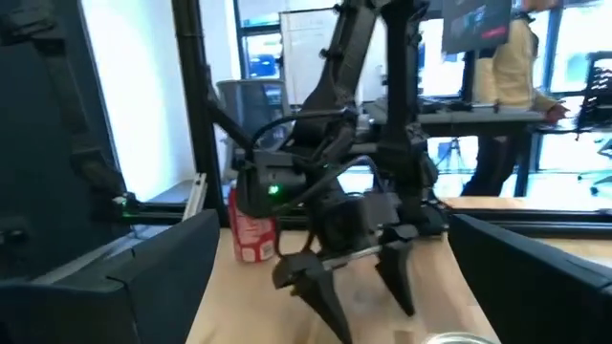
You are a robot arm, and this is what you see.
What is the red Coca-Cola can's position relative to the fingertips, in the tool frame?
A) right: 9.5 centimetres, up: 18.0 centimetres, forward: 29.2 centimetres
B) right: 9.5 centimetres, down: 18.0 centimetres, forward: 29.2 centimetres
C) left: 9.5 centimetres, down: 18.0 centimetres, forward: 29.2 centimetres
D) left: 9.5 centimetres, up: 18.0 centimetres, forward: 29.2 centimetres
C) left: 9.5 centimetres, down: 18.0 centimetres, forward: 29.2 centimetres
